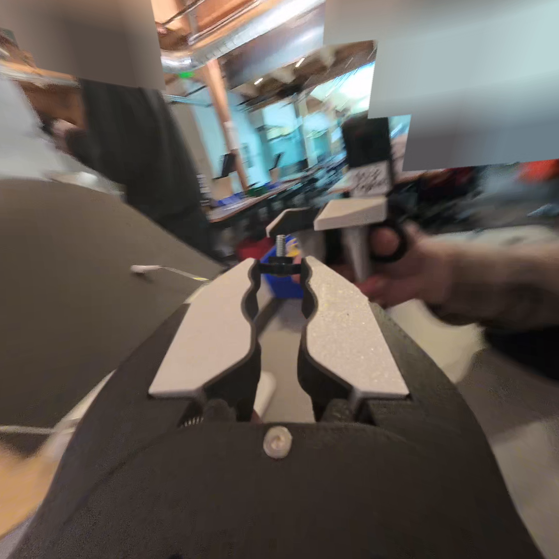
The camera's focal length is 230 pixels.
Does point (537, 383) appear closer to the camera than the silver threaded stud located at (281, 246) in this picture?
Nope.
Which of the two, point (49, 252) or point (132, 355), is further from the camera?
point (49, 252)
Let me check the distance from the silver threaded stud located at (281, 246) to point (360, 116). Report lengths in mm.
174
